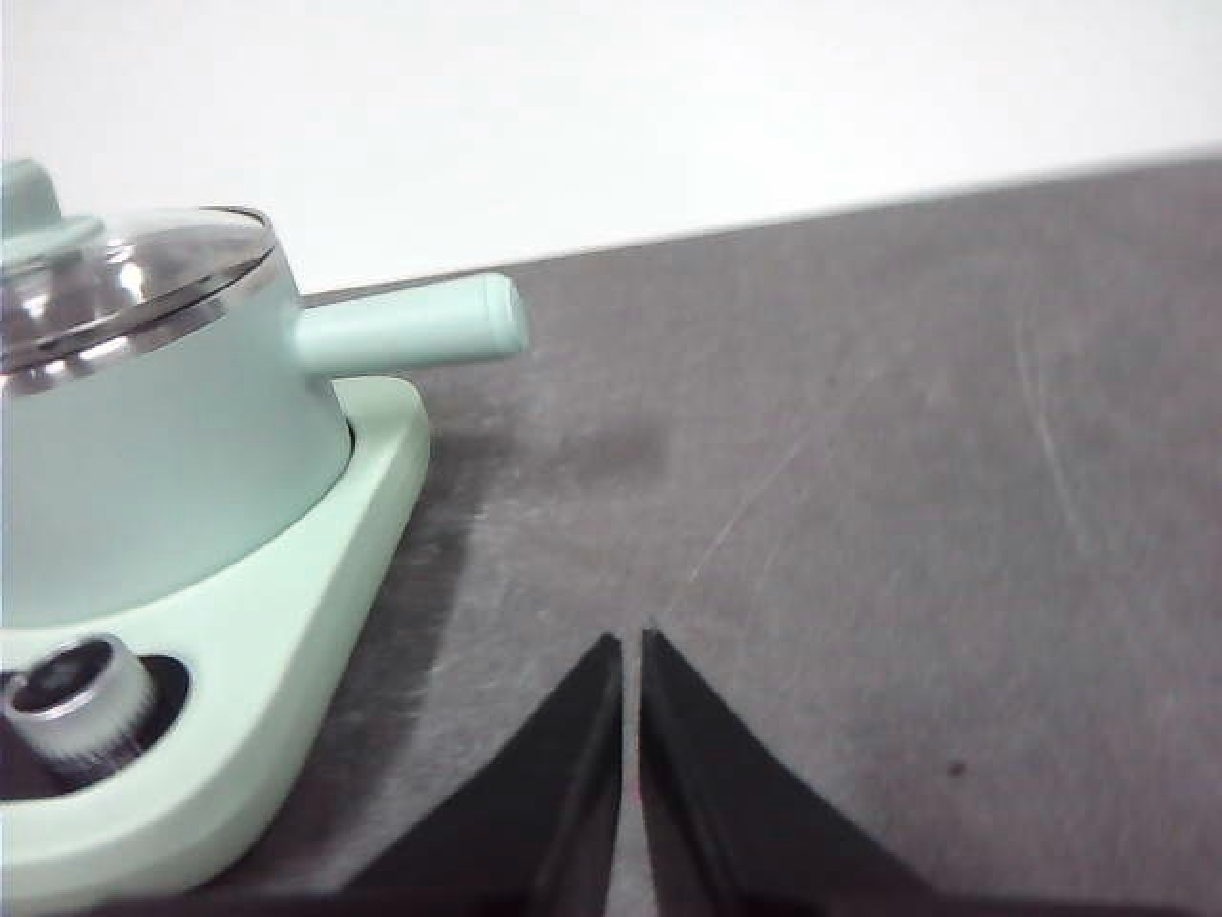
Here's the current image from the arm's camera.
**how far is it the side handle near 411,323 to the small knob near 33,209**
around 12.8 centimeters

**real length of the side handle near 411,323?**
around 8.3 centimeters

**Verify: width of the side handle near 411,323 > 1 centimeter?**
yes

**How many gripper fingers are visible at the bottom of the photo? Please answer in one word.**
Two

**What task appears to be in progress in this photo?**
The gripper is empty and near a pot on a cooker, but the photo does not make clear what task is under way.

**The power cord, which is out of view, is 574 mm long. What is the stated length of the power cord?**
574 mm

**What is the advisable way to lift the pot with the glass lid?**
Grasp it firmly by its straight side handle and keep it level so that the lid does not slide off.

